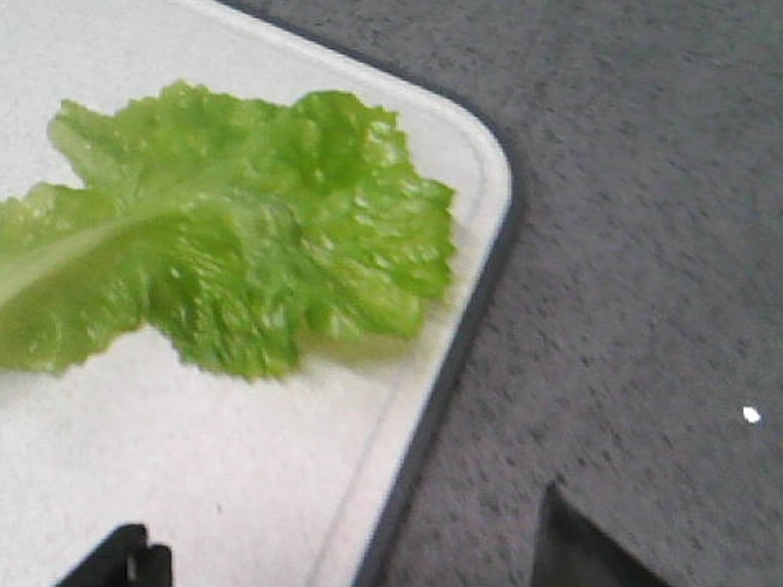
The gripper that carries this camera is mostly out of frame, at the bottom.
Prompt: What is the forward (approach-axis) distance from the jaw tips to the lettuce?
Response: ~13.2 centimeters.

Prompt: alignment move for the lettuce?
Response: Left 4.0 centimeters / up 1.7 centimeters.

